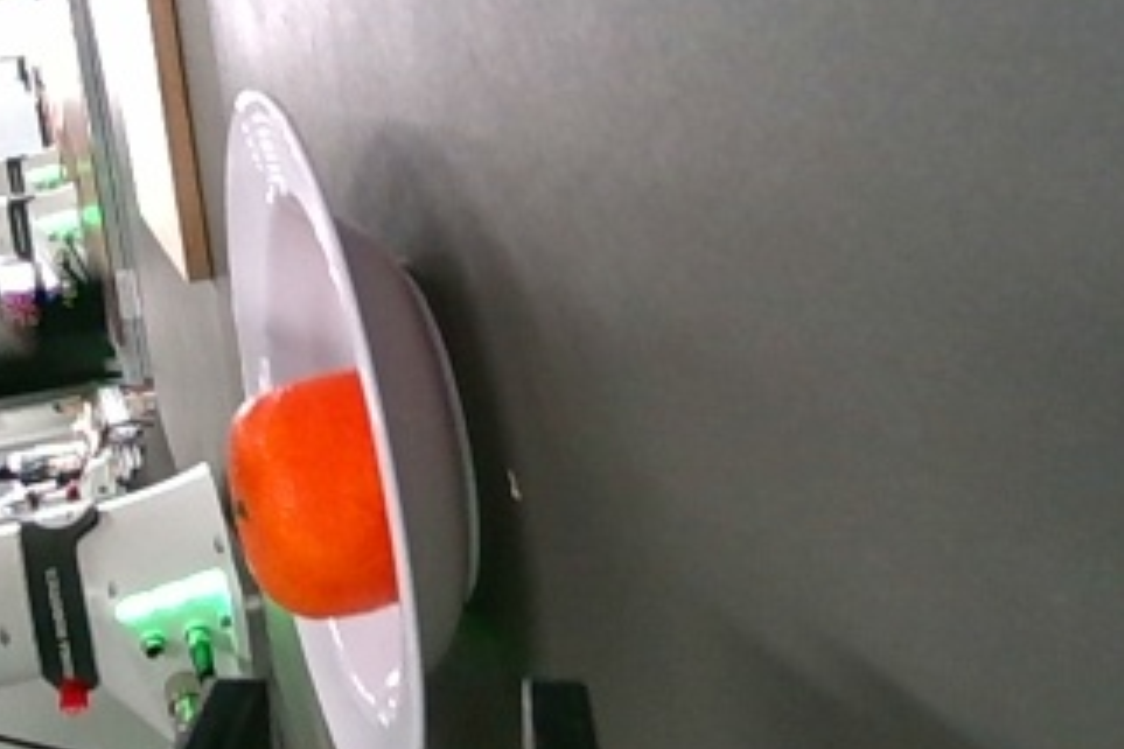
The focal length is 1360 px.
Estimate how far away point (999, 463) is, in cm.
15.6
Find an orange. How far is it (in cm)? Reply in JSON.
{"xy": [306, 460], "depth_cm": 36.1}
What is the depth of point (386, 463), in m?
0.304
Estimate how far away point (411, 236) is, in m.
0.390
